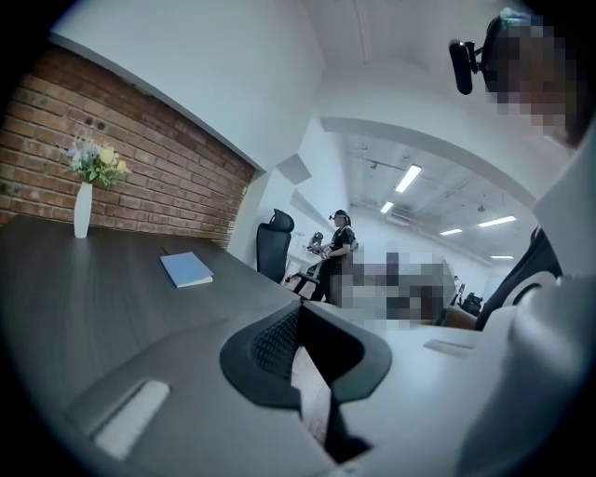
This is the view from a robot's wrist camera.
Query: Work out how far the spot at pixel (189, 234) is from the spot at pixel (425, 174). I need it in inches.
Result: 155.5 inches or so.
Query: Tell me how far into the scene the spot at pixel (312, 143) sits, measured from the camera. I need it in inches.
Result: Its depth is about 45.0 inches.
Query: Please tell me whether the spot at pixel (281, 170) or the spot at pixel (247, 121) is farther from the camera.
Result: The more distant is the spot at pixel (281, 170).
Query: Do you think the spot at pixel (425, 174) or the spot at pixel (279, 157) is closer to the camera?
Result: The spot at pixel (279, 157).
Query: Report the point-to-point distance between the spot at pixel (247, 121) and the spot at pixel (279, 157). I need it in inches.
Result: It's about 15.1 inches.
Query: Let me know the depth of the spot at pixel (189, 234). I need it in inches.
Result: Depth: 31.6 inches.
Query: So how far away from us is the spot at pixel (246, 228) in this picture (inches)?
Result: Its depth is about 43.1 inches.
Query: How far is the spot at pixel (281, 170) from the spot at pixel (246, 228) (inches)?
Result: I'd say 22.8 inches.
